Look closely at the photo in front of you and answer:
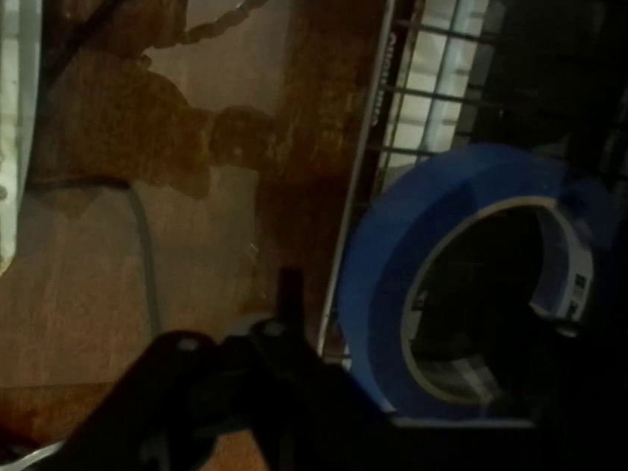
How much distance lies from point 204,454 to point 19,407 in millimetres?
182

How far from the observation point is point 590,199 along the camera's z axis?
0.210m

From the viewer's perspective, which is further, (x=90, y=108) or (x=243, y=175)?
(x=243, y=175)

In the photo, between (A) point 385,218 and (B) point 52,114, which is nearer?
(A) point 385,218

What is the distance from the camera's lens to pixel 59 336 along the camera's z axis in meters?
0.247

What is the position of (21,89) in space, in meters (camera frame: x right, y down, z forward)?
(-0.093, -0.047, 0.171)

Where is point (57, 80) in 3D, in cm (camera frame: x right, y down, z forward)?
(-10.1, -6.1, 21.1)

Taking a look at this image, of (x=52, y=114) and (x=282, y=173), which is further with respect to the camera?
(x=282, y=173)

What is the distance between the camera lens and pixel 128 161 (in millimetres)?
230

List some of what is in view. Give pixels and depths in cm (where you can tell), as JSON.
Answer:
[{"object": "blue masking tape", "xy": [377, 270], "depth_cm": 18.4}, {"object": "oven rack", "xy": [372, 98], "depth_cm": 23.4}, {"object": "lowered glass door", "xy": [213, 233]}]

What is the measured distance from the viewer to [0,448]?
0.829 feet

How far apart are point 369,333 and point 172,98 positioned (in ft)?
0.414

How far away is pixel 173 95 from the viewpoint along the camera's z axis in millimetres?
227

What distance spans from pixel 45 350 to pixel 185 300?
0.067 m

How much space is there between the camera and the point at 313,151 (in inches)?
10.11

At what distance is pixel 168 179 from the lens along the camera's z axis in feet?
0.782

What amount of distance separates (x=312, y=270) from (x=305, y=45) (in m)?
0.108

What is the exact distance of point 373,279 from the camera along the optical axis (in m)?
0.185
